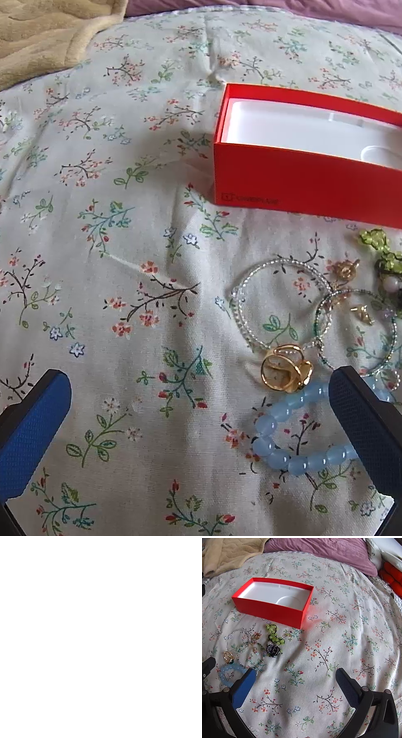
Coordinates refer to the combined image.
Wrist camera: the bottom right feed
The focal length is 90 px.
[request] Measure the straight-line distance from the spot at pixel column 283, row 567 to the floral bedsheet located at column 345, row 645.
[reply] approx 14.7 inches
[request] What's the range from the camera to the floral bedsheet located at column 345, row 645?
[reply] The floral bedsheet located at column 345, row 645 sits about 7.7 inches away.
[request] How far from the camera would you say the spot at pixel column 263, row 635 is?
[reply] Estimated at 7.6 inches.
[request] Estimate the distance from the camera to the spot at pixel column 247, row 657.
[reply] It's about 6.6 inches away.
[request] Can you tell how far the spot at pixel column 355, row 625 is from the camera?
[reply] Looks like 8.8 inches.
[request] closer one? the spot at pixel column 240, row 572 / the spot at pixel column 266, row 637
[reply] Closer: the spot at pixel column 266, row 637
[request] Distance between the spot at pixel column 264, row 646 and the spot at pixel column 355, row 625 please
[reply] It comes to 9.0 inches.
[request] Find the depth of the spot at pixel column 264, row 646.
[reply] Its depth is about 7.2 inches.
